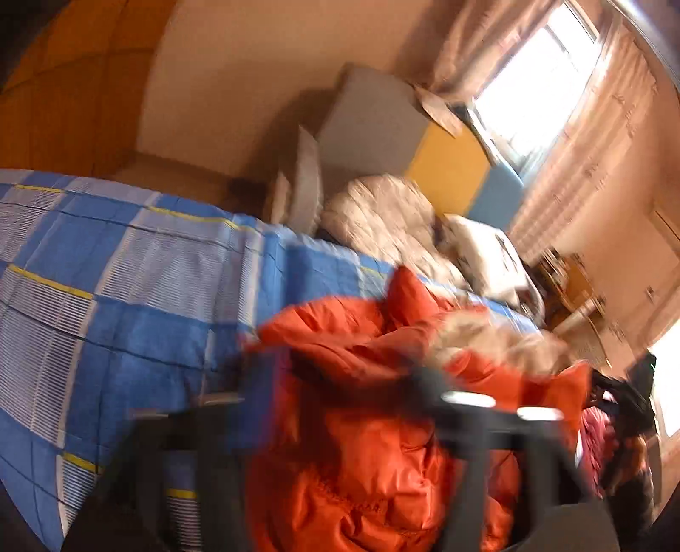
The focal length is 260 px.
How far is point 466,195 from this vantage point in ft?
3.417

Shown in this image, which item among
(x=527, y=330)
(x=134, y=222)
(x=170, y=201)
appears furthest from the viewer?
(x=527, y=330)

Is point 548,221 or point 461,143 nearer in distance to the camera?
point 461,143

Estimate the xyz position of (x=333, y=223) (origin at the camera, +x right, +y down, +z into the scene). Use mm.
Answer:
(-14, -153, 652)

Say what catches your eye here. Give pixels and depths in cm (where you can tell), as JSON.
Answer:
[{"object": "orange puffer jacket", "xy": [374, 450]}, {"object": "fur-trimmed hood", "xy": [493, 340]}, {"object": "bright window", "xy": [536, 81]}, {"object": "blue checked bed cover", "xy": [128, 289], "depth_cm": 19.4}]

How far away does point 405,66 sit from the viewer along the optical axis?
0.836 m

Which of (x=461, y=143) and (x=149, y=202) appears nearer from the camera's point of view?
(x=149, y=202)

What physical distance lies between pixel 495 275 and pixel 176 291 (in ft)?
3.037

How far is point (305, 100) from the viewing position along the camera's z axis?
0.948 m

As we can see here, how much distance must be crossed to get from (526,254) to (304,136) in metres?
1.587

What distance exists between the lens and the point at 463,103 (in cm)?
84.9

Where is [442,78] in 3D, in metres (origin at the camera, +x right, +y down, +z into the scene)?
(0.415, -0.830, 0.752)

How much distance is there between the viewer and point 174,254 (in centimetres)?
24.7

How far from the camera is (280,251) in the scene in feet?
1.118

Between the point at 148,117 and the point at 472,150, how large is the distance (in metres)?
1.580

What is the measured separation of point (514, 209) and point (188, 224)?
1474 millimetres

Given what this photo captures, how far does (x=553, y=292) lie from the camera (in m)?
1.451

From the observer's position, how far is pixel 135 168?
0.985m
